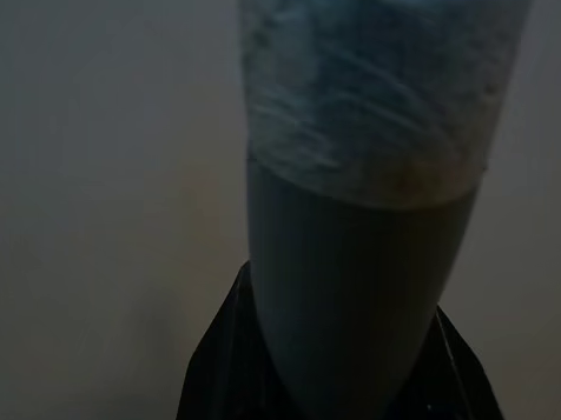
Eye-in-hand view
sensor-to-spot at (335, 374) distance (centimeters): 6.2
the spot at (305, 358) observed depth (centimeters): 6.2
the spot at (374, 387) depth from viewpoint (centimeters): 6.4
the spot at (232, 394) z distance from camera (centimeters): 6.1
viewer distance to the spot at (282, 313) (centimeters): 6.2
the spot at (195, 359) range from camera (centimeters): 7.0
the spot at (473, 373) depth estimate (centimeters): 6.8
